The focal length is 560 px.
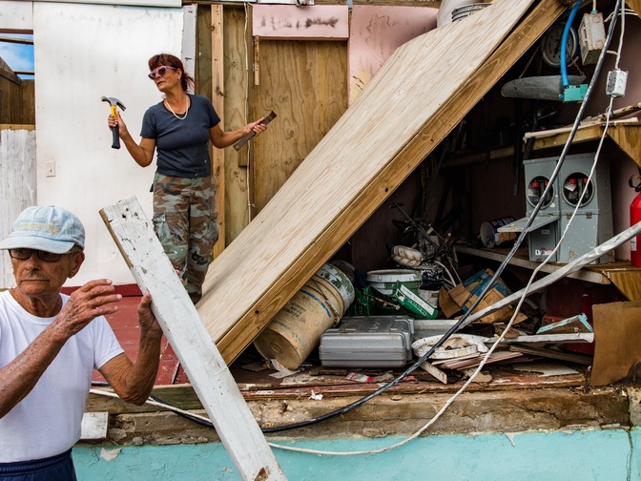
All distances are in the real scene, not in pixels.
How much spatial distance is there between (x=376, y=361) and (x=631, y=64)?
1.81 m

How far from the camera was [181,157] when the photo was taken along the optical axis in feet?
11.0

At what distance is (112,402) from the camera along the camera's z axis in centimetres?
228

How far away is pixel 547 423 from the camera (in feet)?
7.69

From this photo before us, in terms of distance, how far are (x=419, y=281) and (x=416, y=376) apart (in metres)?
0.94

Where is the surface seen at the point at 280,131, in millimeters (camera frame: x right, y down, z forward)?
(-355, -974, 4978)

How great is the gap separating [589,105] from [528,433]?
1.71 meters

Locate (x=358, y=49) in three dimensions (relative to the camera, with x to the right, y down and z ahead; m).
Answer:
(0.33, -1.70, 4.93)

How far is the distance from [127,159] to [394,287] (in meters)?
2.78

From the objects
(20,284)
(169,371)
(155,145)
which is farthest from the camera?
(155,145)

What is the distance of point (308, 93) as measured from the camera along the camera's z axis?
4961 mm

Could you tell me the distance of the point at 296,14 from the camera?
15.8ft

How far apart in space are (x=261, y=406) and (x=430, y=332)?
1025 millimetres

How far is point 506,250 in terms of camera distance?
355 cm

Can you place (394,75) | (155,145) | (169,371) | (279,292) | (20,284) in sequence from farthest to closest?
(394,75) → (155,145) → (169,371) → (279,292) → (20,284)

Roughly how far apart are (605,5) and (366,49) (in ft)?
8.39

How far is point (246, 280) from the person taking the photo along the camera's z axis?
2695 mm

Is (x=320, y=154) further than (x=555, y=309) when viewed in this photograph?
Yes

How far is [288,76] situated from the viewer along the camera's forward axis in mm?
4925

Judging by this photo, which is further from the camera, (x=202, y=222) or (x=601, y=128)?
(x=202, y=222)

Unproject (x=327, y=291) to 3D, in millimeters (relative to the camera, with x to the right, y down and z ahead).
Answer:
(33, 242, 2711)

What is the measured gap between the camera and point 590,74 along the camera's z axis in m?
2.98

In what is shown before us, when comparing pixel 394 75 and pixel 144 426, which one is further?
pixel 394 75
